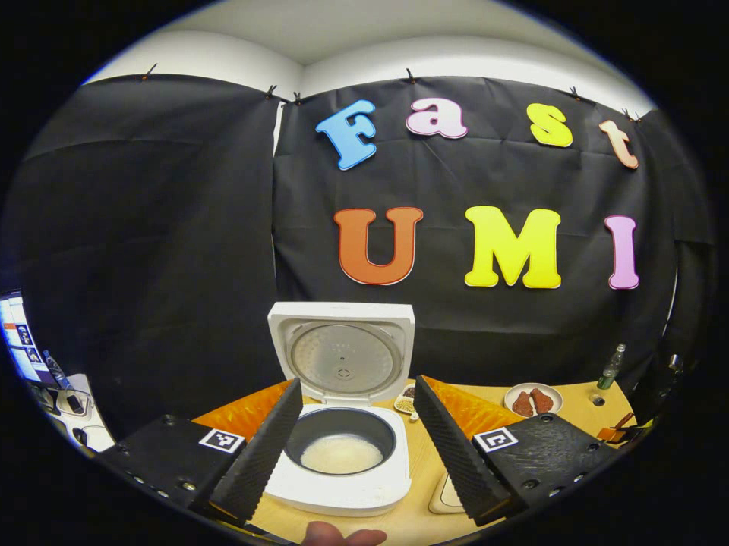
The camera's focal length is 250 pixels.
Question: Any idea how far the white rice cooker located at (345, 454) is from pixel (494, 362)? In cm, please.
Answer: About 59.6 centimeters.

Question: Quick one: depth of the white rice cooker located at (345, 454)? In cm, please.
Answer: Approximately 32.9 centimeters.

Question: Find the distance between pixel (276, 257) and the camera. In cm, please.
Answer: Maybe 90.5 centimeters.

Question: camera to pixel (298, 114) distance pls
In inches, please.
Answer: 33.0 inches.

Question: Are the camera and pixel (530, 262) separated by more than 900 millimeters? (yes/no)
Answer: no

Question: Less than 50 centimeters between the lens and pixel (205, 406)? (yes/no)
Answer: no

